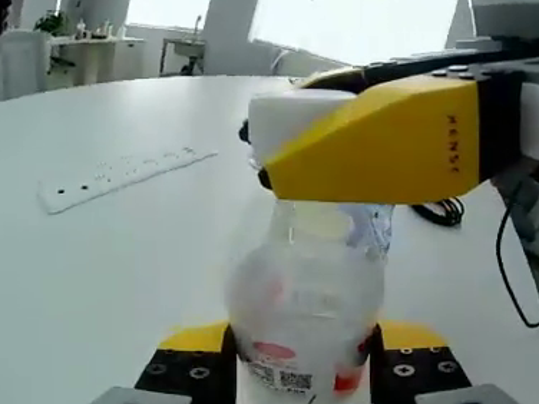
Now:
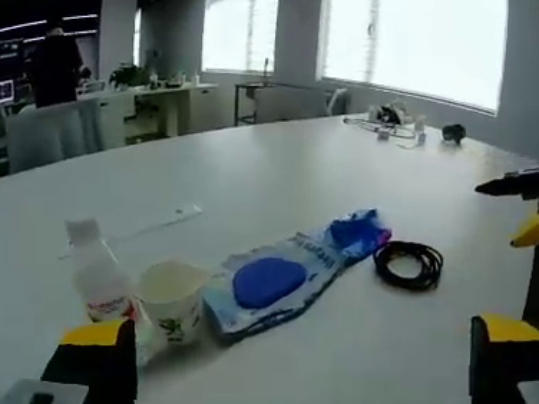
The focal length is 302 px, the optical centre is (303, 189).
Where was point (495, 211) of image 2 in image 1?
hidden
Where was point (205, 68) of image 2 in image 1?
[130, 22]
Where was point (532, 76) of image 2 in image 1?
hidden
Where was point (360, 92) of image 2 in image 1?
[292, 56]
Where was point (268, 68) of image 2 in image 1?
[199, 25]
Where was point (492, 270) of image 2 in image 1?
[488, 216]
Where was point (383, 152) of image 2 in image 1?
hidden
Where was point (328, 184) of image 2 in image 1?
hidden
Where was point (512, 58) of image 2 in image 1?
[453, 44]
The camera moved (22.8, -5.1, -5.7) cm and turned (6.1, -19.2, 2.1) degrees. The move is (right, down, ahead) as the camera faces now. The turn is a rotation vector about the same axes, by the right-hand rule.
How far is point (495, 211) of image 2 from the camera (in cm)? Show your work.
In image 1: hidden, so can't triangulate
Depth ≈ 68.5 cm
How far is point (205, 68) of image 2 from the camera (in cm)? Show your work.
In image 1: (130, 22)
Lens distortion: too large to triangulate
Depth ≈ 432.2 cm
